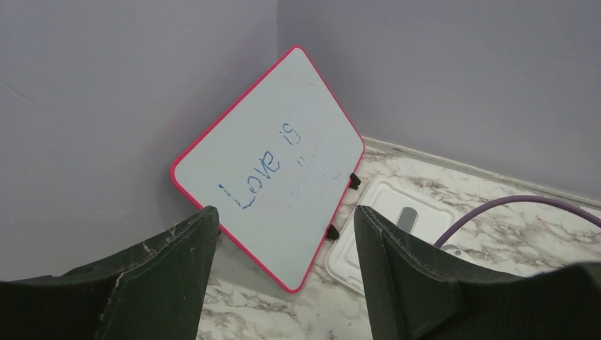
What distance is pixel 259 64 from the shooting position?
0.677 m

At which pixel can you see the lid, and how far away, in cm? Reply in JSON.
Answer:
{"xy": [384, 200], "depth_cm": 68.3}

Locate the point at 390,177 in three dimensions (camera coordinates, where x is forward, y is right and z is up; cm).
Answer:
(75.2, 21.3, -0.9)

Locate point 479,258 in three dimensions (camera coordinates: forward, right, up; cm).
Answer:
(61.8, 35.8, -17.3)

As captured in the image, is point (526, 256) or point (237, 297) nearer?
point (237, 297)

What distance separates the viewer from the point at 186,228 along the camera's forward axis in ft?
0.354

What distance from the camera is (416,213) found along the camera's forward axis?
66.5 centimetres

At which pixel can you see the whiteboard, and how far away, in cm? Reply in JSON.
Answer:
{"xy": [276, 170], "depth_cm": 54.1}

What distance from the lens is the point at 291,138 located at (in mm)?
583

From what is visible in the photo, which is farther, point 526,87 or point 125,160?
point 526,87

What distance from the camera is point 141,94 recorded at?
14.56 inches

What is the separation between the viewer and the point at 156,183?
439 mm

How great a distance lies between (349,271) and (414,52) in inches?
18.87

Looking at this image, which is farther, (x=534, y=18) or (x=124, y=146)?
(x=534, y=18)

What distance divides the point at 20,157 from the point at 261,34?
1.641ft

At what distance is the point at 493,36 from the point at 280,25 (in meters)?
0.447

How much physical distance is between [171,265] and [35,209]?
28.6cm

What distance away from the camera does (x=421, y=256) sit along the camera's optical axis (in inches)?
3.35

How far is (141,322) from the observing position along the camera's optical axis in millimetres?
72
